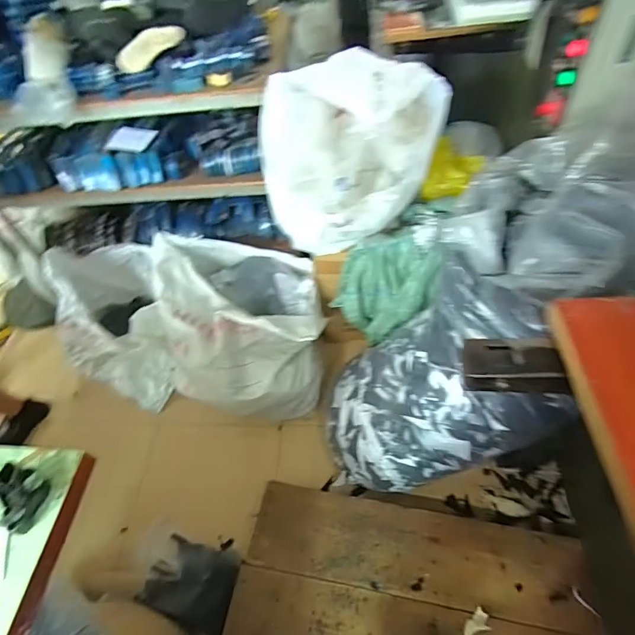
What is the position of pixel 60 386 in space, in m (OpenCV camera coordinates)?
(-1.103, 0.297, 1.786)

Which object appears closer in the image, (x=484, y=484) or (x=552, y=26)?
(x=552, y=26)

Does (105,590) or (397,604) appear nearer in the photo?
(397,604)

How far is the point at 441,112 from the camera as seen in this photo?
107.3cm

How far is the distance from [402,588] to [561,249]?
3.238 feet

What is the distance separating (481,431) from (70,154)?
1.498 metres

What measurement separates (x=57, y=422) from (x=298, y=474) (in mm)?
1016

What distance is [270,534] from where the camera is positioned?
124.6 cm

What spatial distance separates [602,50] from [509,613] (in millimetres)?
1323

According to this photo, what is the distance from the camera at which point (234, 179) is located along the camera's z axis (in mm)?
1455

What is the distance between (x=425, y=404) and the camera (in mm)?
1096

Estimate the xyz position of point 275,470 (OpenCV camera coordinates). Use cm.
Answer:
(-15.7, 57.2, 155.8)

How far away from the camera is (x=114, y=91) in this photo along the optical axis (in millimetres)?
1134

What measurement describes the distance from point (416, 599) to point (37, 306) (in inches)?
88.27

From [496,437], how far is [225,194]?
1.176 meters

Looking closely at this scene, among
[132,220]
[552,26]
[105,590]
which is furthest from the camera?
[132,220]

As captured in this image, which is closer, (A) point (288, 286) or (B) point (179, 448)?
(A) point (288, 286)

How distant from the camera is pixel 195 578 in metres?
1.154

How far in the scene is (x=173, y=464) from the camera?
5.184ft

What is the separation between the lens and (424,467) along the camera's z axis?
1194mm

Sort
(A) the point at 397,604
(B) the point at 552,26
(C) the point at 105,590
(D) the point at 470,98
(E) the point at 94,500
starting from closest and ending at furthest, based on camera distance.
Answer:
(B) the point at 552,26
(A) the point at 397,604
(C) the point at 105,590
(E) the point at 94,500
(D) the point at 470,98

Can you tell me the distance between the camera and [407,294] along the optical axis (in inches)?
53.42

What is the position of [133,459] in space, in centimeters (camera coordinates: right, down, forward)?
(-69.9, 54.1, 157.9)
